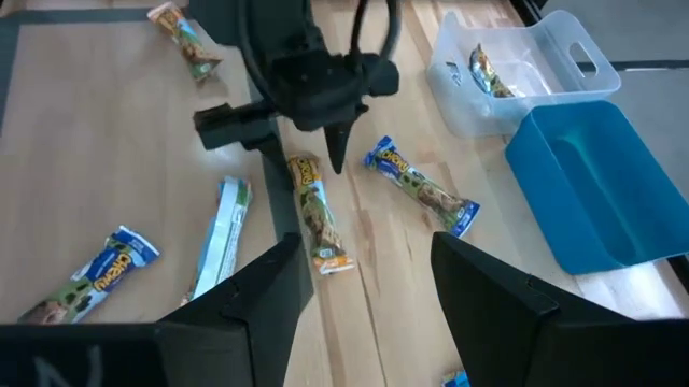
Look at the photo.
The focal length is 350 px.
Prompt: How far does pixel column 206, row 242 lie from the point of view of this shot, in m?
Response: 0.312 metres

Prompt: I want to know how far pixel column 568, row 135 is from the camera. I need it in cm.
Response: 45.7 centimetres

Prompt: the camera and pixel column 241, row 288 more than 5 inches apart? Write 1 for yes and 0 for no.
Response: 0

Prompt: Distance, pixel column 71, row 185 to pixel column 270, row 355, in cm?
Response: 36.3 centimetres

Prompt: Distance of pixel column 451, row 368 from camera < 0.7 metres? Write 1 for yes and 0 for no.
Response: 1

